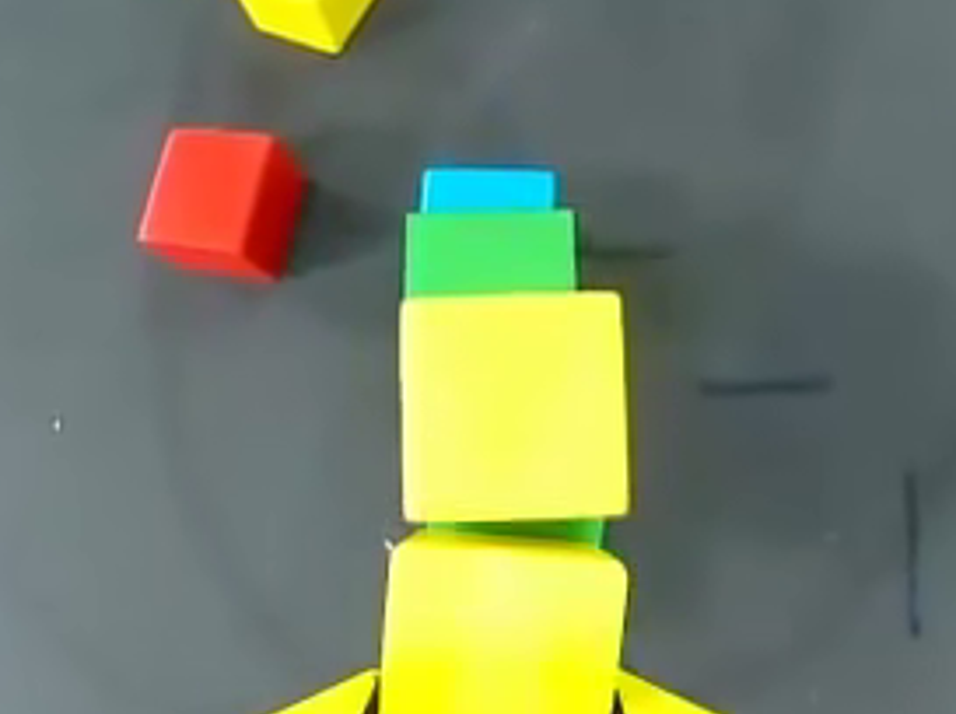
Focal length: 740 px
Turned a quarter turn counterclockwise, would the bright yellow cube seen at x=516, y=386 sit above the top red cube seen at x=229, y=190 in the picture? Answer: yes
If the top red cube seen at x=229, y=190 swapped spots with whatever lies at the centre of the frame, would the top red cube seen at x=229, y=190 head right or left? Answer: right
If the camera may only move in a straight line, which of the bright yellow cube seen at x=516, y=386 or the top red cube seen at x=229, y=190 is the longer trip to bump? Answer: the top red cube
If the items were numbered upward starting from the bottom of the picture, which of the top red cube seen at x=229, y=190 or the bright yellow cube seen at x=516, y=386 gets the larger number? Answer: the top red cube
